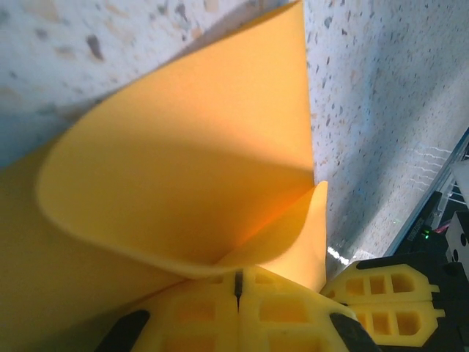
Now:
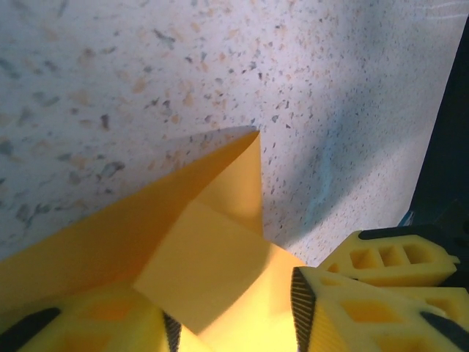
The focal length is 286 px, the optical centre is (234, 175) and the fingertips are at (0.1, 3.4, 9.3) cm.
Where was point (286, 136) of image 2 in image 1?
[342, 46]
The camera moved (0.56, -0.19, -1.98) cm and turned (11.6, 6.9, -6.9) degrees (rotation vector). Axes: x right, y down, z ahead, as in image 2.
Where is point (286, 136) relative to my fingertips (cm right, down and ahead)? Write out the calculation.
In image 1: (342, 46)
Lens distortion: small
With the camera's turn undone = (342, 46) rotated by (-11.6, -6.9, 6.9) degrees = (309, 124)
Shift in x = 309 − 286 = 23 px
Pixels from centre = 309 − 234 = 75 px
Depth = (focal length × move right − pixels from centre × move ahead) / shift = (286 × 0.56 − 75 × (-1.98)) / 23 = (160.16 − (-148.5)) / 23 = 308.66 / 23 = 13.4 cm
Right of the camera = (x − centre x) × depth / focal length = (286 − 234) × 13.4 / 286 = 2.4 cm
Down from the camera = (y − centre y) × depth / focal length = (136 − 175) × 13.4 / 286 = -1.8 cm
From the fingertips = (right, down, depth) − fingertips = (2.4, -1.8, 13.4) − (0.1, 3.4, 9.3) = (2.3, -5.2, 4.1) cm
Is that point where the fingertips would close? no
